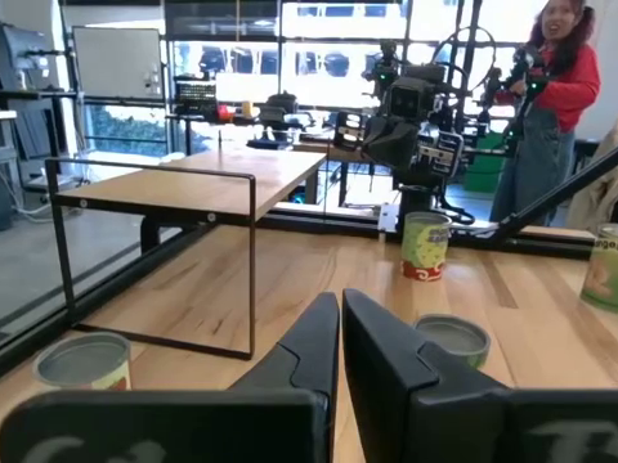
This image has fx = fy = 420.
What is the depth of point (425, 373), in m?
0.063
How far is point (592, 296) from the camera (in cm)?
53.3
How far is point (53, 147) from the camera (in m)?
3.967
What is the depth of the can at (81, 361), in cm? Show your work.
True size ~ 6.4 cm
Edges: (35, 361), (128, 361)
Size in the image = 128 - 35 = 93 px
Depth = focal length * true size / size in the image = 420 * 6.4 / 93 = 28.9 cm
